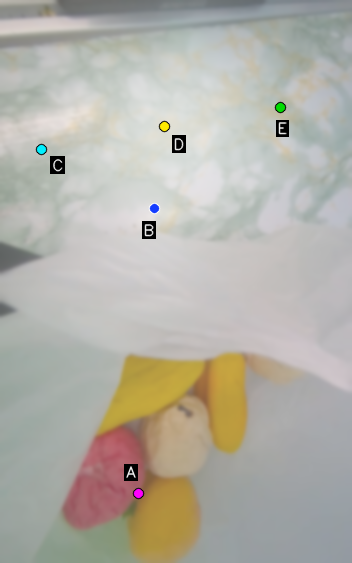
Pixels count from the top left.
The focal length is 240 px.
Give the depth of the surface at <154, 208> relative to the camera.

I'd estimate 23.8 centimeters.

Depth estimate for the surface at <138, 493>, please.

Close to 22.0 centimeters.

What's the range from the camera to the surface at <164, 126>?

The camera is 22.5 centimeters from the surface at <164, 126>.

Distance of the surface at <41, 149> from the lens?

The camera is 19.6 centimeters from the surface at <41, 149>.

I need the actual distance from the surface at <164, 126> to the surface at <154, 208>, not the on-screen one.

About 7.9 centimeters.

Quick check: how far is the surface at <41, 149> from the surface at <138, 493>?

About 30.2 centimeters apart.

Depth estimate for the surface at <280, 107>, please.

The surface at <280, 107> sits about 26.3 centimeters away.

